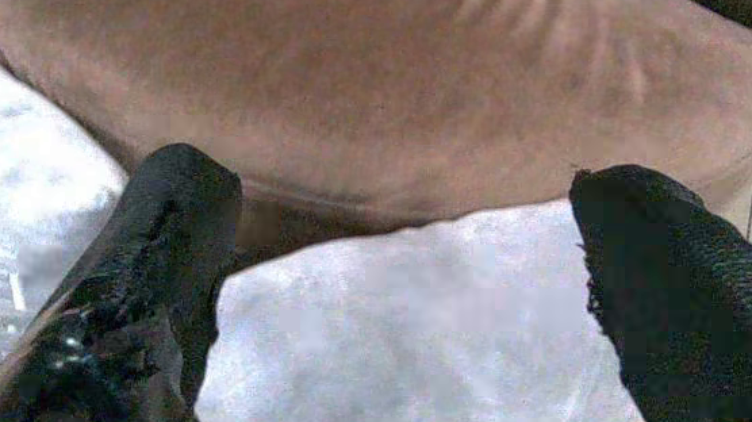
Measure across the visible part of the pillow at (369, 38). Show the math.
Physical span: about 52.1 cm
Endpoints: (24, 78), (695, 2)
Apparent span = sqrt((695 - 24)^2 + (78 - 2)^2) = 675 px
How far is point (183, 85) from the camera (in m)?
0.360
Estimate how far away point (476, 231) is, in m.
0.284
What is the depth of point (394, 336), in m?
0.244
